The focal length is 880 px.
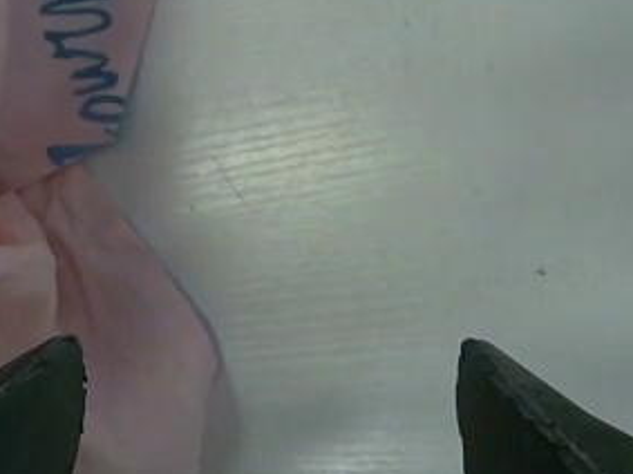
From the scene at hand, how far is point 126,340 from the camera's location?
329mm

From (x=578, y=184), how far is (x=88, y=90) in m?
0.178

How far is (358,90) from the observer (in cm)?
30.9

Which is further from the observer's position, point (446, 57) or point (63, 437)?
point (446, 57)

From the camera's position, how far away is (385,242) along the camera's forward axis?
0.308 m

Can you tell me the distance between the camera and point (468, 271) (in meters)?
0.301

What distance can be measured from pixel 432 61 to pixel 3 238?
160mm

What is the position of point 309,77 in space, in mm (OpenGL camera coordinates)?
(-3, 57, -314)

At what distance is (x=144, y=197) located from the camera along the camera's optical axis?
0.335 metres

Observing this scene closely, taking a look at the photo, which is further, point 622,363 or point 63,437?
point 622,363

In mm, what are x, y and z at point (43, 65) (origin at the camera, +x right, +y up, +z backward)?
(-99, 62, -316)

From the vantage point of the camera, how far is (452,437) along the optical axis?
0.304 meters

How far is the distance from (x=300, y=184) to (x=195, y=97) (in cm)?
5.2

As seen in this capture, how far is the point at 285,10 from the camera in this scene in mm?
316

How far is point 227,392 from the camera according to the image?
0.329 meters

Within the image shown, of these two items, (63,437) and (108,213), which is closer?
(63,437)

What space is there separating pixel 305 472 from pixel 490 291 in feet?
0.312

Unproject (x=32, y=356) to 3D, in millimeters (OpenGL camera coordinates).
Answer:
(-43, -18, -132)

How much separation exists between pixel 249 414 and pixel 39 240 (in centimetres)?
9.9

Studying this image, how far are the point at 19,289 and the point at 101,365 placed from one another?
0.184 feet

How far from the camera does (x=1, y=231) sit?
12.00 inches
